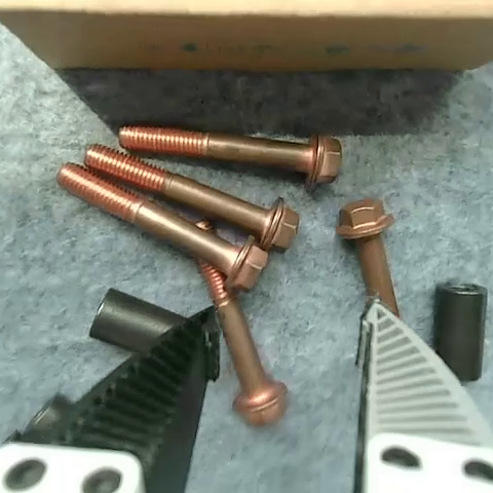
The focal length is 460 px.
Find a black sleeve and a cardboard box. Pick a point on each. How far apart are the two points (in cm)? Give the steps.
Black sleeve: pixel (129, 319), depth ~ 15.3 cm
Cardboard box: pixel (278, 31), depth ~ 12.5 cm
Difference across the image ~ 9.5 cm
Depth difference = 15.3 - 12.5 = 2.8 cm
Total distance = sqrt(difference across the image**2 + depth difference**2) = sqrt(9.5**2 + 2.8**2) = 9.9 cm
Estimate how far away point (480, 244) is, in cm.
18.3
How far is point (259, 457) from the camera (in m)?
0.18
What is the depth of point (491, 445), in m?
0.08
